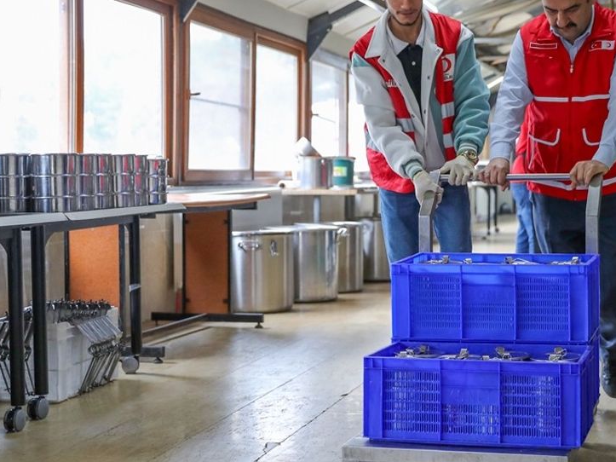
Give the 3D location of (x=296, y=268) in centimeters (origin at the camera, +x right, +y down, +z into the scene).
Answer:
(-8, 26, 744)

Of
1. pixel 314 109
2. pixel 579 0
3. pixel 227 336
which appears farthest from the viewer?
pixel 314 109

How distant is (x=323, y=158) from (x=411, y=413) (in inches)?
214

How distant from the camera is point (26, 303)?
5.07 metres

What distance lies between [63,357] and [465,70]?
2.00 metres

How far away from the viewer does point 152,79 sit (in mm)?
6857

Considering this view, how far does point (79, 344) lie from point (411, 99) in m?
1.86

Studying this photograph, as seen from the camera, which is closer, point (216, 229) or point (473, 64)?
point (473, 64)

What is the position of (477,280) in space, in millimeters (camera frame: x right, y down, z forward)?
(454, 134, 2777)

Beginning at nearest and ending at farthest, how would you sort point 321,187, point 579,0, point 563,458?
point 563,458 < point 579,0 < point 321,187

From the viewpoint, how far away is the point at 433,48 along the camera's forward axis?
3238mm

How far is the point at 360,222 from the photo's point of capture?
8701 mm

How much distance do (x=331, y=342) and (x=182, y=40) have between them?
2547 mm

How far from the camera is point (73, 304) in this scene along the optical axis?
449 cm

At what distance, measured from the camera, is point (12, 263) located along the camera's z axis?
3.74 metres

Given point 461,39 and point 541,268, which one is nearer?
point 541,268

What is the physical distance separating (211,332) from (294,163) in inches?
143

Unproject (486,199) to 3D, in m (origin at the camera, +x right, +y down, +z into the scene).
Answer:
(3.70, -0.65, 21.52)

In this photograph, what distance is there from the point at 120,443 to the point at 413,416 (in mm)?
1216

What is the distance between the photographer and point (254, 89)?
8.37m

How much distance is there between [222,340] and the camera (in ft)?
18.8

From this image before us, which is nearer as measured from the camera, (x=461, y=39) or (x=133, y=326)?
(x=461, y=39)

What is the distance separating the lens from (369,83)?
10.9 ft
